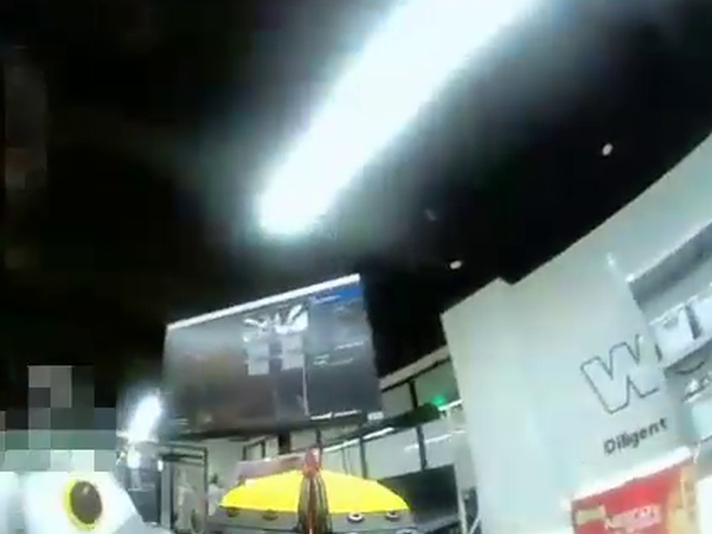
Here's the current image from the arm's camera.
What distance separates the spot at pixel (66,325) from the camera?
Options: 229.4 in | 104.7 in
104.7 in
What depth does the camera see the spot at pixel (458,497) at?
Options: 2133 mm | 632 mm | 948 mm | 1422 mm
2133 mm
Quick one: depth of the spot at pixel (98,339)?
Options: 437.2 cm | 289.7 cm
289.7 cm
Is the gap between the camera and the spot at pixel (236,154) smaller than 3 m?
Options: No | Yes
Yes
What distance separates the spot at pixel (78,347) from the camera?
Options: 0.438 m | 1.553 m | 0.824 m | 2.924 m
2.924 m
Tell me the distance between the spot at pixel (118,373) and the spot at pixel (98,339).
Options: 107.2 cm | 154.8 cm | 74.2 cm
74.2 cm
